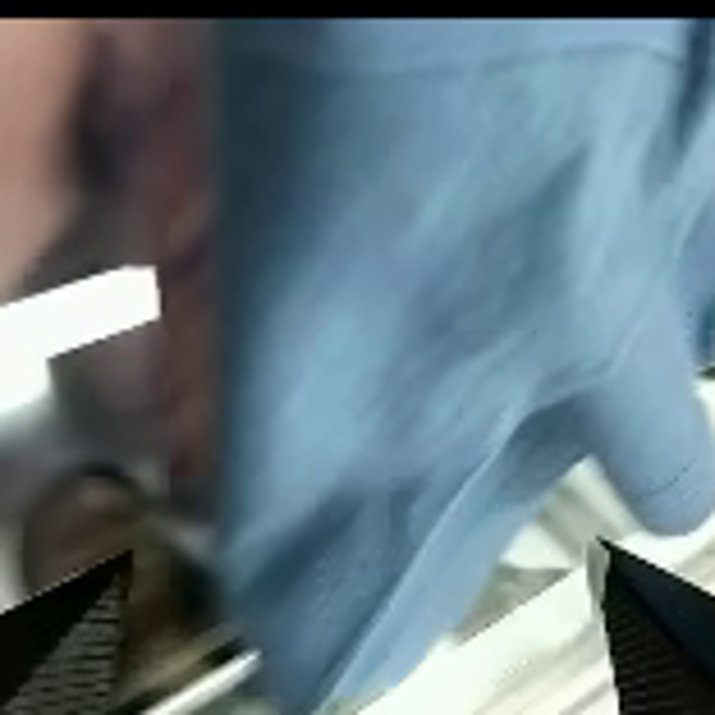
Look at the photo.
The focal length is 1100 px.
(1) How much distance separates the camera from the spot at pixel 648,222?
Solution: roughly 17 cm
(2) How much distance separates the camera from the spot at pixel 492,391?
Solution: roughly 17 cm
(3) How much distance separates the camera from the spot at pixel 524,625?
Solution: roughly 35 cm
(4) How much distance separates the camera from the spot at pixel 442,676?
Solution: roughly 33 cm
